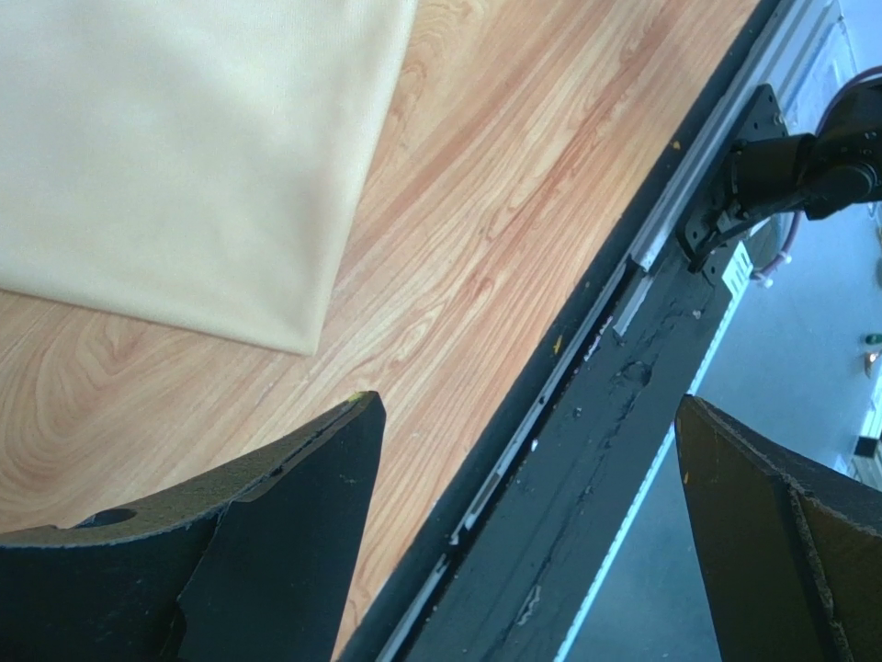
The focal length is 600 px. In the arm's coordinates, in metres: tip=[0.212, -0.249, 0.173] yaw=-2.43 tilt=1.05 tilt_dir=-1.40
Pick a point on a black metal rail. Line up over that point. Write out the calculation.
Black metal rail: pixel (596, 415)
Going straight down, the gripper lands at: (287, 365)
Gap right in the picture ≈ 0.216 m
Gap up in the picture ≈ -0.046 m
Picture right, in the arm's axes = (cos(yaw), sin(yaw)) = (cos(-2.43), sin(-2.43)) = (-0.757, -0.653)
Picture up, in the arm's axes = (-sin(yaw), cos(yaw)) = (0.653, -0.757)
Move = gap right × picture right + gap up × picture up = 0.216 × (-0.757, -0.653) + (-0.046) × (0.653, -0.757) = (-0.194, -0.106) m
Goal = tip + move = (0.212, -0.249) + (-0.194, -0.106) = (0.018, -0.355) m
Distance to move = √((-0.194)² + (-0.106)²) = 0.221 m
Lined up to begin with (within 0.02 m)? 0.221 ≥ 0.02, so no
